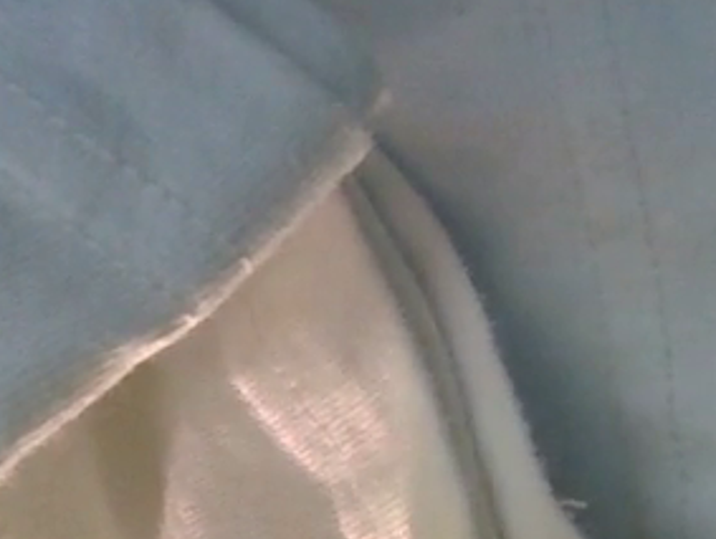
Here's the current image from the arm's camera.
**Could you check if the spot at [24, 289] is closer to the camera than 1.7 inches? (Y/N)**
N

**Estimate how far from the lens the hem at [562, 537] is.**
3.4 inches

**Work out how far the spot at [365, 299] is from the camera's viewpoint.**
3.7 inches

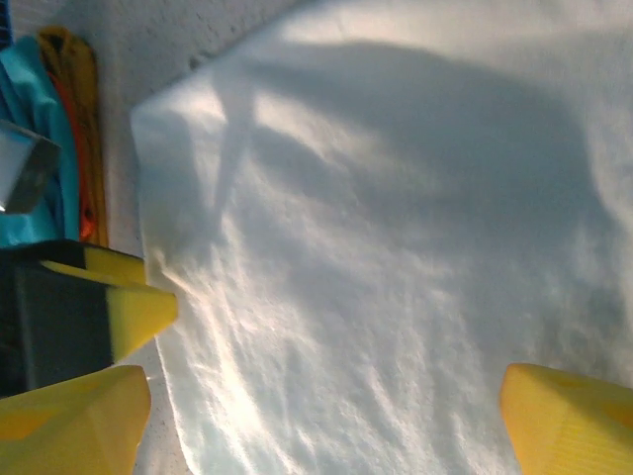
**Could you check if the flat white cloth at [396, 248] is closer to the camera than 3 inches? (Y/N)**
N

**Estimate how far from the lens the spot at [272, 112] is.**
6.6 inches

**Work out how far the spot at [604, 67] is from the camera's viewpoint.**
3.8 inches

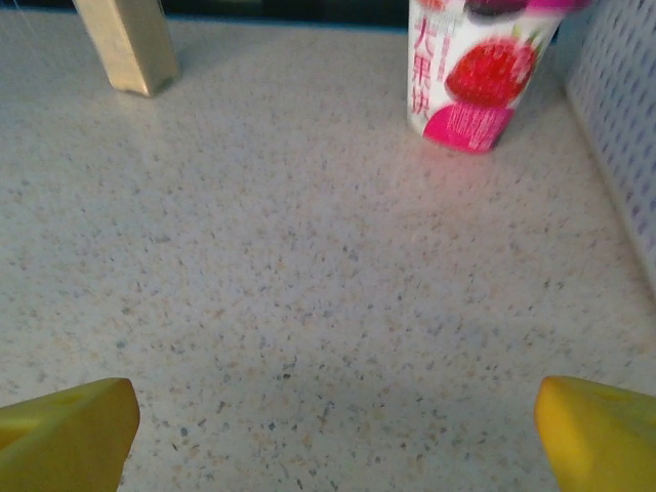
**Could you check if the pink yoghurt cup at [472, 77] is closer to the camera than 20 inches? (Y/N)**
Y

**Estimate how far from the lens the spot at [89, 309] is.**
7.2 inches

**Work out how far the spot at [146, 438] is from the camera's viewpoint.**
5.8 inches

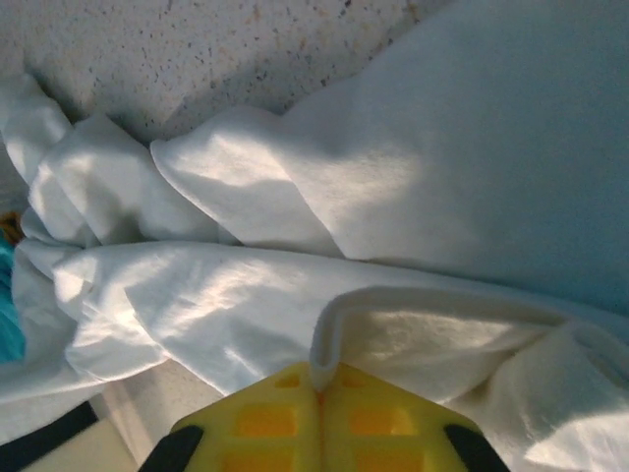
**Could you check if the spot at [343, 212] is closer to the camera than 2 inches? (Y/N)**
N

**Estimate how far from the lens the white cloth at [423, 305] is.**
4.4 inches

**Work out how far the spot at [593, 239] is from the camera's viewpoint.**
4.1 inches

